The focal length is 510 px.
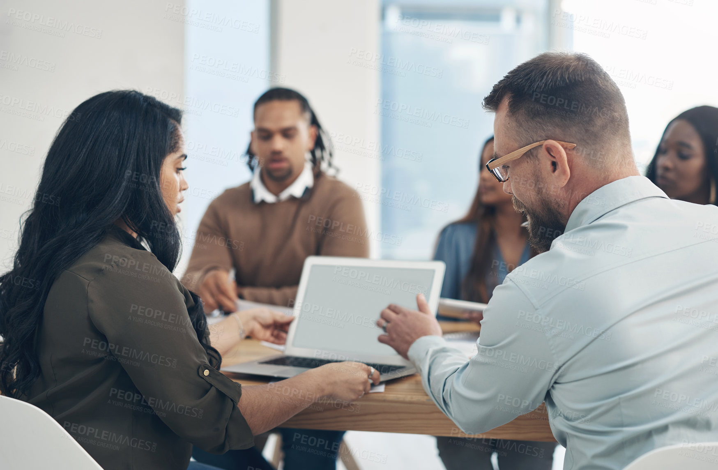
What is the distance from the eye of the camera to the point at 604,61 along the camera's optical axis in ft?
11.6

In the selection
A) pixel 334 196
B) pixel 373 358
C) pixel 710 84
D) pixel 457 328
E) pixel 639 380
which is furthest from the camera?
pixel 710 84

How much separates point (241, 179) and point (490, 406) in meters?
3.09

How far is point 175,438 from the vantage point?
909 mm

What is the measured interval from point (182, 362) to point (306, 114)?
5.49 ft

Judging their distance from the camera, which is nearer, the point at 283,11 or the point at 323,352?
the point at 323,352

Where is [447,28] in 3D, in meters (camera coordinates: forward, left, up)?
(3.83, -0.67, 1.55)

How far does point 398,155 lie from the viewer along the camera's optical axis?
3.83 meters

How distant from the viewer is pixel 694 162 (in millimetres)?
1511

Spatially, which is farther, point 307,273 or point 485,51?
point 485,51

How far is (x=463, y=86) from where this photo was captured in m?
3.83

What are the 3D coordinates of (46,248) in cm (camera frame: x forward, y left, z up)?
(86, 53, -2)

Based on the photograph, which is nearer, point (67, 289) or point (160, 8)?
point (67, 289)

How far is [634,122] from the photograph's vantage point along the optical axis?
3379mm

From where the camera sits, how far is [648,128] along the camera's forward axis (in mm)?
3457

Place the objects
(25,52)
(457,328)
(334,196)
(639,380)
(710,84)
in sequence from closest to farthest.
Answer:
(639,380), (457,328), (334,196), (25,52), (710,84)

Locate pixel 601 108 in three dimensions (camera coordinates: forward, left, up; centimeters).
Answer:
(86, -41, 21)

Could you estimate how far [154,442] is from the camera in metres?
0.87

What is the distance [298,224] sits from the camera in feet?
7.23

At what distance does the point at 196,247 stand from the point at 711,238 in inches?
72.4

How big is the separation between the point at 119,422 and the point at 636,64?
3.82 m

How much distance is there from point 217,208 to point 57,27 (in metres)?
1.71

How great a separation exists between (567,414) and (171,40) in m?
3.37
